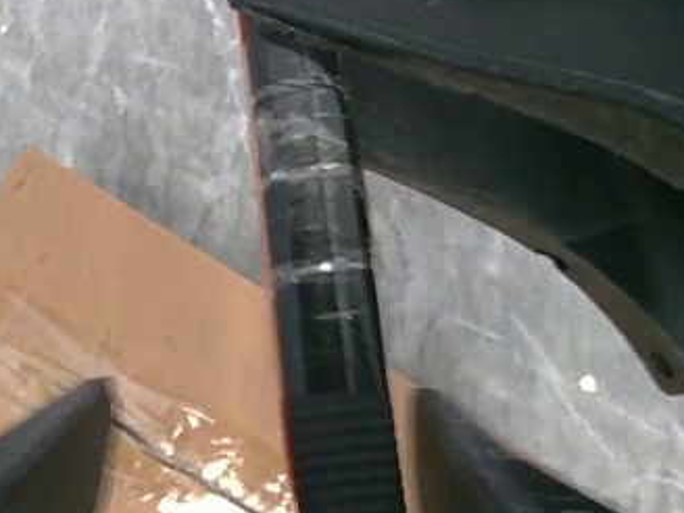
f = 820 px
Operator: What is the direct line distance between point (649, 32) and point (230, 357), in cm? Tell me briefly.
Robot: The actual distance between point (649, 32) and point (230, 357) is close to 24 centimeters.
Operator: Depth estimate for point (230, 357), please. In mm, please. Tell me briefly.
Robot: The estimated depth of point (230, 357) from the camera is 338 millimeters.
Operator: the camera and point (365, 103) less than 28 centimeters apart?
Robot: yes
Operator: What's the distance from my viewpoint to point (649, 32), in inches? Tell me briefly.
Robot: The distance between the lens and point (649, 32) is 5 inches.
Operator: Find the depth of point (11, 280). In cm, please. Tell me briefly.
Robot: Along the camera's viewing axis, point (11, 280) is 34 centimeters out.
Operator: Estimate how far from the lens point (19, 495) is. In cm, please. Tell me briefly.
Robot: Point (19, 495) sits 9 centimeters from the camera.
